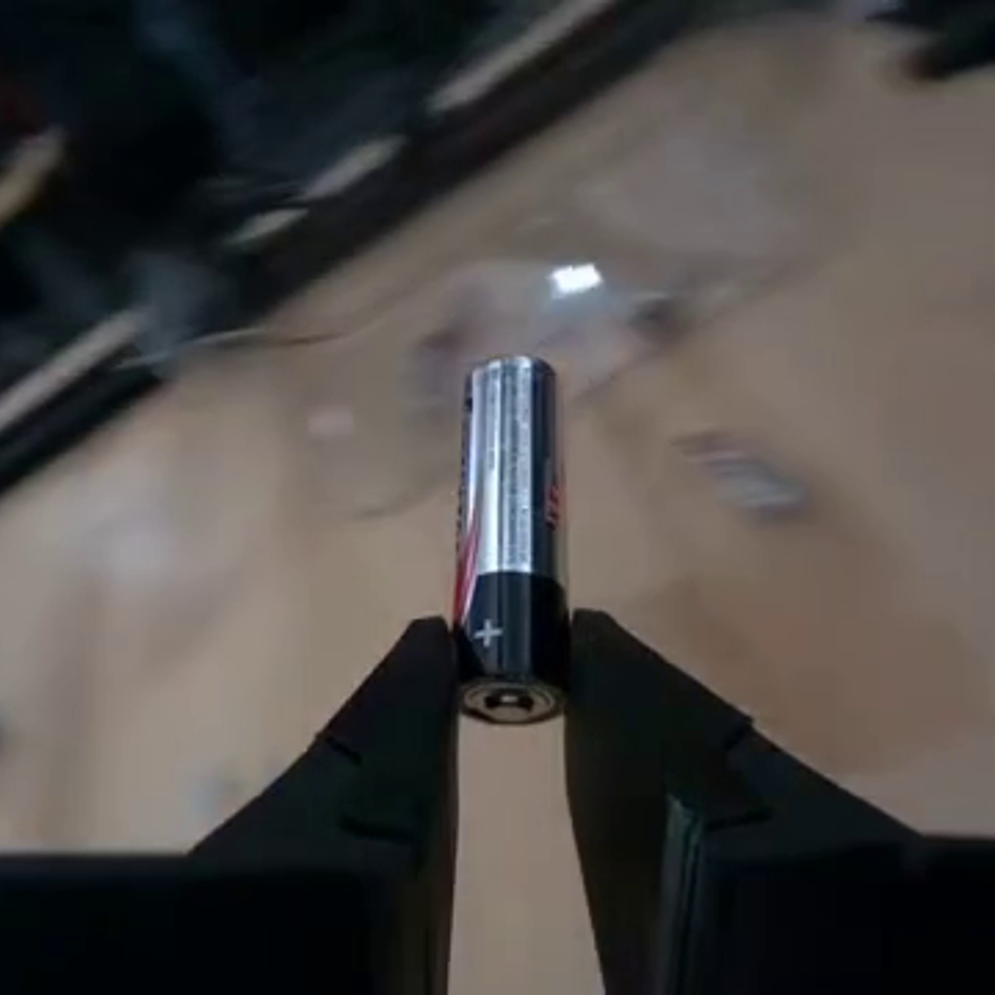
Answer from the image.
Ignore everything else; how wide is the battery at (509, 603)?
approx. 1.2 cm
